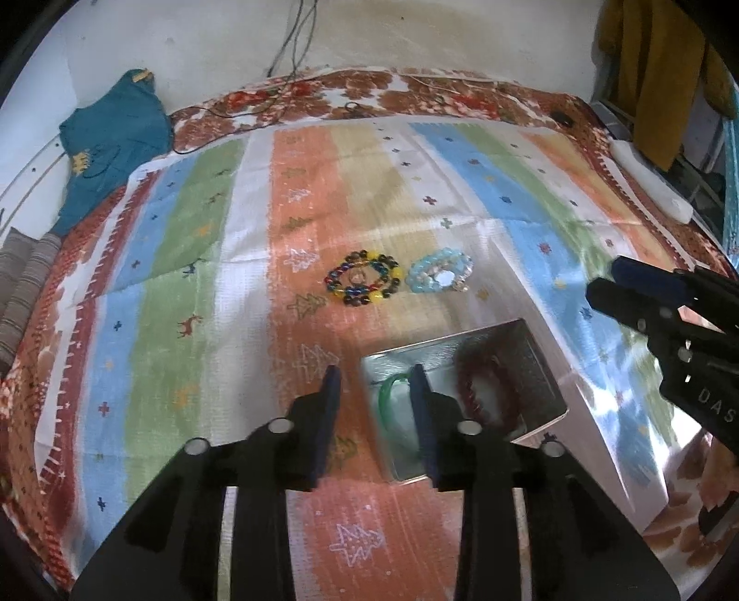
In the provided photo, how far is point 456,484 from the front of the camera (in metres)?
0.06

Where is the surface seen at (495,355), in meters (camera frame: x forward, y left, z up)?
(0.248, -0.114, -0.048)

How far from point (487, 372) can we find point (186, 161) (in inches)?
27.62

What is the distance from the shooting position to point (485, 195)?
406 millimetres

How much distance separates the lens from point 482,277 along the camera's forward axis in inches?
12.37

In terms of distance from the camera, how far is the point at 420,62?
68.6 centimetres

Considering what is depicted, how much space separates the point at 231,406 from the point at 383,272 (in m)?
0.21

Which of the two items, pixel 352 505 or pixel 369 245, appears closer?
pixel 352 505

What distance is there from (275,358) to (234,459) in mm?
189

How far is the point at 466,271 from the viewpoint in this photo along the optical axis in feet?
1.03

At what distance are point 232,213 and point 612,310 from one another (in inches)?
17.28

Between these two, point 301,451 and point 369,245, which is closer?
point 301,451

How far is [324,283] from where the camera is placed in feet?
1.00

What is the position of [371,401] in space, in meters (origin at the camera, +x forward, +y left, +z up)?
(0.178, 0.002, -0.063)

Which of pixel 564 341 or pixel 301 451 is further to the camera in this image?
pixel 564 341

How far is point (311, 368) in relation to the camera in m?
0.25

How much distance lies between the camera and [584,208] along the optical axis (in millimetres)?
431

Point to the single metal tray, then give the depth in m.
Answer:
(527, 339), 0.207 m
